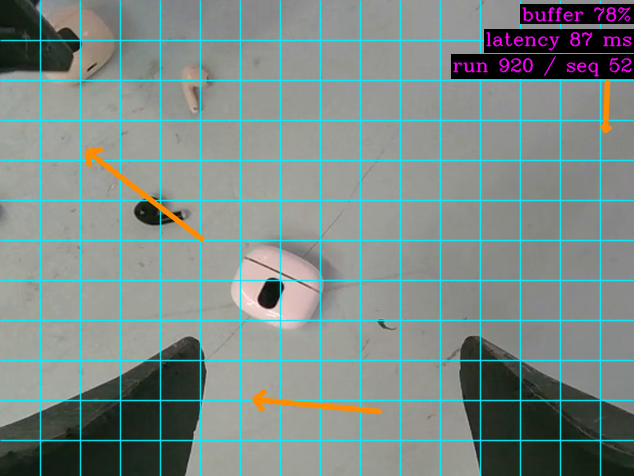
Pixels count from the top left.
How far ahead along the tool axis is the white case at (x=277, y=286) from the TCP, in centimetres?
11.2 centimeters.
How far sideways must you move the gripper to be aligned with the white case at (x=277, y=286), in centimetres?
Left by 3.2 centimeters.
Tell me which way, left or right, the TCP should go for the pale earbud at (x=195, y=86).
Left.
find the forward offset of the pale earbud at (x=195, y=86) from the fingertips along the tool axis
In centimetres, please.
24.5 centimeters.
